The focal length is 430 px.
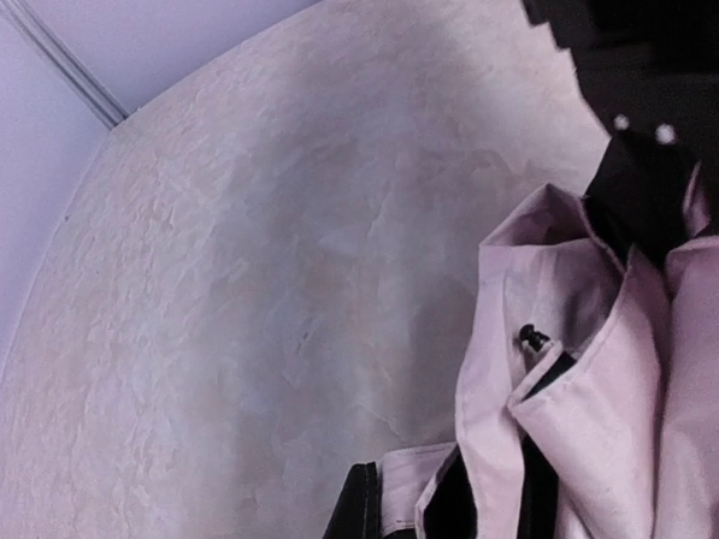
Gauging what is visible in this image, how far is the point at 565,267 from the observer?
0.102 meters

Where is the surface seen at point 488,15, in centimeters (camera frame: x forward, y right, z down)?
(26.1, 9.2, -18.5)

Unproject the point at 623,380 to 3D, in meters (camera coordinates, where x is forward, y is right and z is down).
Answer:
(0.071, 0.052, 0.022)

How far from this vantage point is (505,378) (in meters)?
0.077

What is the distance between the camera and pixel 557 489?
0.072 m

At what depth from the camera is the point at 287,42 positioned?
15.61 inches

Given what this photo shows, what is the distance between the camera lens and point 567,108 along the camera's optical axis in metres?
0.181

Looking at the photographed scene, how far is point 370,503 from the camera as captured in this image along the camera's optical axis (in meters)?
0.078

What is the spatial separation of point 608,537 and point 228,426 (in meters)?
0.151

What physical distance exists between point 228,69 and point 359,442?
0.439m

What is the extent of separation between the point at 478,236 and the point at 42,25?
0.725m

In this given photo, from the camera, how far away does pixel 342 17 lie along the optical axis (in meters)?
0.371

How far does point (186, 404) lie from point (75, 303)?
20.0cm

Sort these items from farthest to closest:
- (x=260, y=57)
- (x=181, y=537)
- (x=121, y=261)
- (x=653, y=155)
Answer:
(x=260, y=57) > (x=121, y=261) > (x=181, y=537) > (x=653, y=155)

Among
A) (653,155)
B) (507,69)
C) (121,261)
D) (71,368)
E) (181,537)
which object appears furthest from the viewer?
(121,261)

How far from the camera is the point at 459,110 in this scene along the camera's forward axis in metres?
0.214

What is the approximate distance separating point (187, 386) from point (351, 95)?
20.8cm

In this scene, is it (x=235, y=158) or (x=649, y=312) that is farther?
(x=235, y=158)

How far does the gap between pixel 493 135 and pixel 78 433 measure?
299 mm

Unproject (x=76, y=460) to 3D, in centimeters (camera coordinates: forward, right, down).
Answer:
(20.5, -17.6, 11.8)

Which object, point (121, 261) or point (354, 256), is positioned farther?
point (121, 261)

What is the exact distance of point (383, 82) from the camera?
26.3cm

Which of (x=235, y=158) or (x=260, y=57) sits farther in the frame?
(x=260, y=57)
